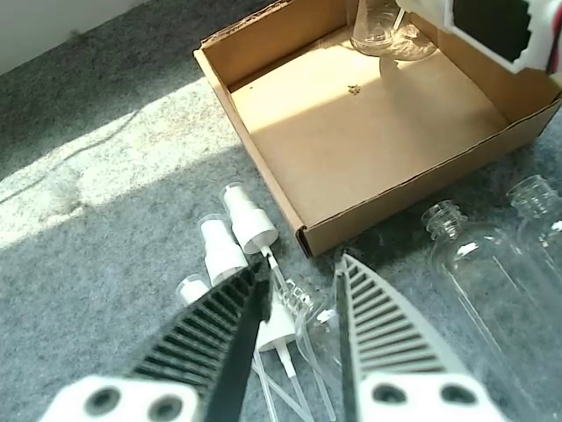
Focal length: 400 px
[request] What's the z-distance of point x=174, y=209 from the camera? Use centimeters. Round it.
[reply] 26 cm
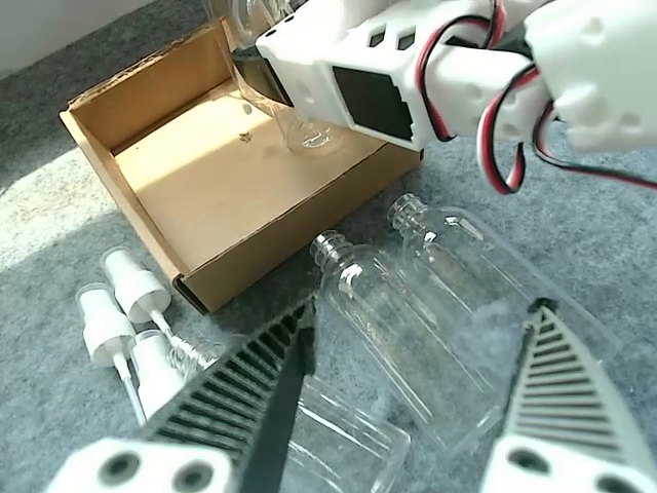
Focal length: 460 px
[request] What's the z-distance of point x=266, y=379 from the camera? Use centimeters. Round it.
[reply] 10 cm
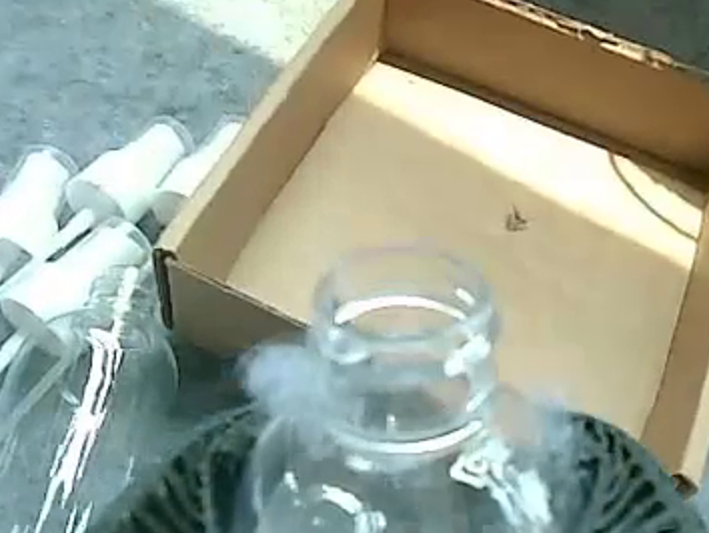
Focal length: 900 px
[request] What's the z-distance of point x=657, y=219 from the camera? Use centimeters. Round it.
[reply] 32 cm
